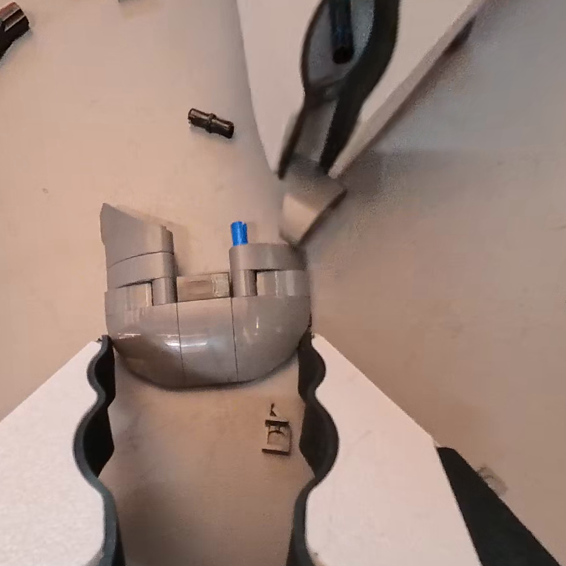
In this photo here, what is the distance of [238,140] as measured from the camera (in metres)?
0.184

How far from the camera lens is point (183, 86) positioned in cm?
19.1

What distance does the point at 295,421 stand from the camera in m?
0.146

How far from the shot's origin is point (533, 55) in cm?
20.2

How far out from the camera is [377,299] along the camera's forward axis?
163 mm

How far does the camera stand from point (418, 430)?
0.096 meters

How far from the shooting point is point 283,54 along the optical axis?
13.6 cm

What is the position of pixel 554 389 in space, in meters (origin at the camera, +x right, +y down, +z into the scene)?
(0.079, 0.034, 0.155)

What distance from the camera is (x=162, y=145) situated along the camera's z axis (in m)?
0.182

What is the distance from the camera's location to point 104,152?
18.0cm
